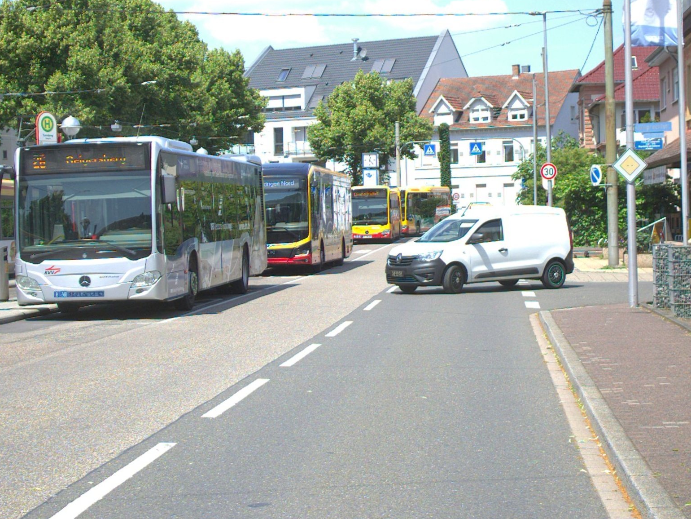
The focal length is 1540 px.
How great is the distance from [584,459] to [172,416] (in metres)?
3.50

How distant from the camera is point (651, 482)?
8573mm

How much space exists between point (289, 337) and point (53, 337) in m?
3.22

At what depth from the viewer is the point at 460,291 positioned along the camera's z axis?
31712 millimetres

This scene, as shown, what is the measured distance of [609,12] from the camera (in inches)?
1695

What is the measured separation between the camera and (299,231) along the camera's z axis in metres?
44.4

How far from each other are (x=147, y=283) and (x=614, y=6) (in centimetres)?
2148

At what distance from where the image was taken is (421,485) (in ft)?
29.3

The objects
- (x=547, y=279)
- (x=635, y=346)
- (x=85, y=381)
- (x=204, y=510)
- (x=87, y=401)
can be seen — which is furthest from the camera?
(x=547, y=279)

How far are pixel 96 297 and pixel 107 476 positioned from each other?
628 inches

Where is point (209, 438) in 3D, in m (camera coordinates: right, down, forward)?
(-0.96, 1.26, 10.87)

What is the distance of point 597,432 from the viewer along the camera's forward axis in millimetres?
11486

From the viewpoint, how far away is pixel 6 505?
8276mm

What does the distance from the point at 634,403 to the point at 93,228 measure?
16.3 meters

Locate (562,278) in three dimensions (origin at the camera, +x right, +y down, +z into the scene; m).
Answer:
(4.72, 0.41, 33.44)

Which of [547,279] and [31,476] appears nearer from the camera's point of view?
[31,476]

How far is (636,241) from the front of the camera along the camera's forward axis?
142 feet

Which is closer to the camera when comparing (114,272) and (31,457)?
(31,457)

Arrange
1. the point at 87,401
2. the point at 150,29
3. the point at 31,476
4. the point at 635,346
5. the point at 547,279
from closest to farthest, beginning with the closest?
the point at 31,476, the point at 87,401, the point at 635,346, the point at 547,279, the point at 150,29

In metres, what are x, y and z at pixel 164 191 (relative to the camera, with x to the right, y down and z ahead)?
(-2.95, -1.10, 25.03)

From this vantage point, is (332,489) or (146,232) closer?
(332,489)

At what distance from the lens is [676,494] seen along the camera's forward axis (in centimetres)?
815

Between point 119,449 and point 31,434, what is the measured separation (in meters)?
1.02
